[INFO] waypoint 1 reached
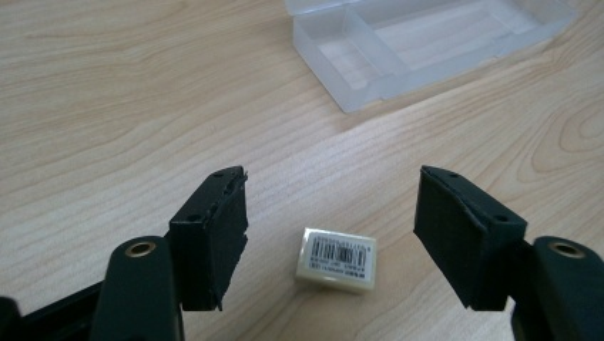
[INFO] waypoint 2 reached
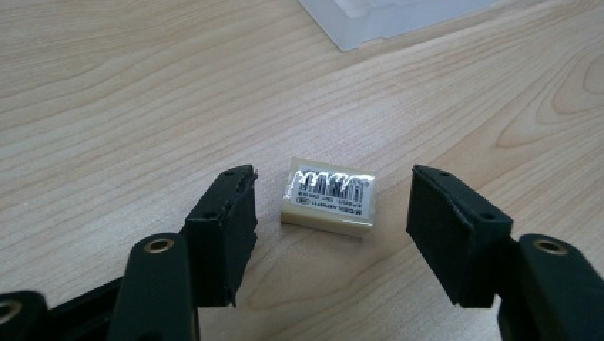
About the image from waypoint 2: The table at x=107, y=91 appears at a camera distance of 13.8 cm.
